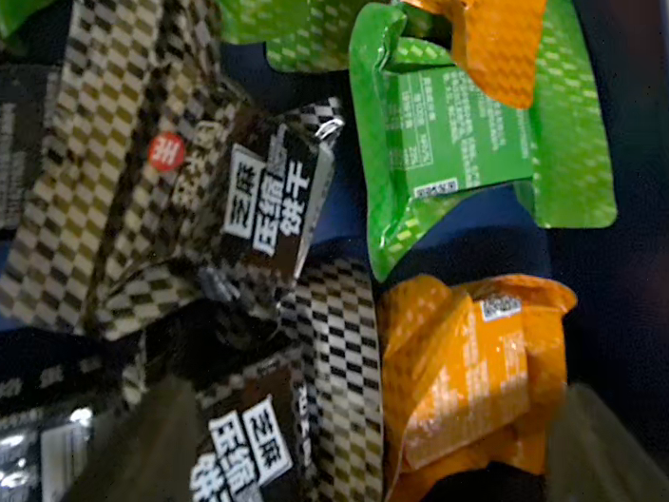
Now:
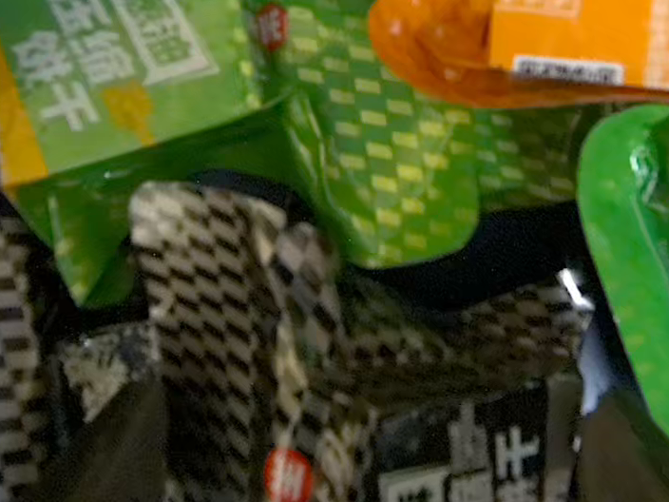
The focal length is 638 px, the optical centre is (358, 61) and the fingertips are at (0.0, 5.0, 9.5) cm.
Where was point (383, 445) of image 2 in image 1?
[238, 133]
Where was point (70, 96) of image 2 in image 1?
out of view
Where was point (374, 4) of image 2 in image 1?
out of view
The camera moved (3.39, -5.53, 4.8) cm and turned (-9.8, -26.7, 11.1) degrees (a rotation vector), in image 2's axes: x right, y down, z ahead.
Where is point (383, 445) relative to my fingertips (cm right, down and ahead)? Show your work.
In image 1: (238, 133)
Lens distortion: small
With the camera's turn undone = (238, 133) rotated by (9.8, 26.7, -11.1) degrees = (546, 15)
Disparity in y = 15 - 445 = -430 px
Pixels from centre = 15 - 61 = -46 px
Depth = (focal length * move down - pixels from centre * move ahead) / disparity = (638 * (-5.53) - (-46) * 4.8) / (-430) = (-3528.14 - (-220.8)) / (-430) = -3307.34 / (-430) = 7.7 cm
Right of the camera ≈ 0.3 cm
Down from the camera ≈ 4.3 cm
Offset = (right, down, depth) - fingertips = (0.3, 4.3, 7.7) - (0.0, 5.0, 9.5) = (0.3, -0.7, -1.8) cm
Would closing now pinch that exact spot? maybe
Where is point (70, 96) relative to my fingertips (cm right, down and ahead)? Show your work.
In image 1: out of view, so can't triangulate
Depth ≈ 9.3 cm
Right of the camera = (x - centre x) * depth / focal length = (70 - 358) * 9.3 / 638 = -4.2 cm
Down from the camera = (y - centre y) * depth / focal length = (96 - 61) * 9.3 / 638 = 0.5 cm
Offset = (right, down, depth) - fingertips = (-4.2, 0.5, 9.3) - (0.0, 5.0, 9.5) = (-4.2, -4.5, -0.2) cm
Would closing now pinch that exact spot? no
